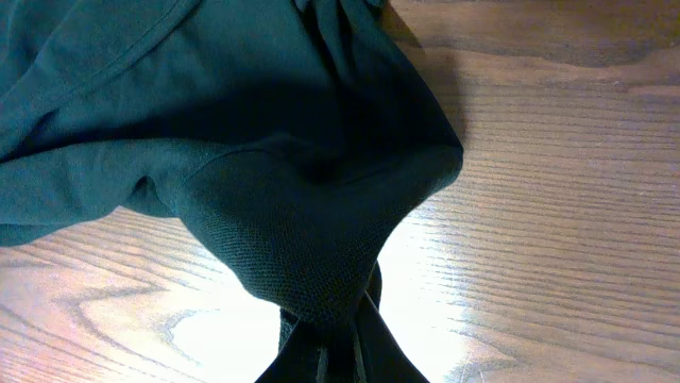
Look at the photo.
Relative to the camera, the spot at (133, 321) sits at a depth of 30 centimeters.
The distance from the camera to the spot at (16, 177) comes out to 26 centimeters.
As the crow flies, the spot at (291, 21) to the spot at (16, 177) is 24 centimeters.
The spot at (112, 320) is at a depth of 31 centimeters.
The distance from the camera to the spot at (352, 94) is 22 centimeters.
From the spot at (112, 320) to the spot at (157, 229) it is 11 centimeters.
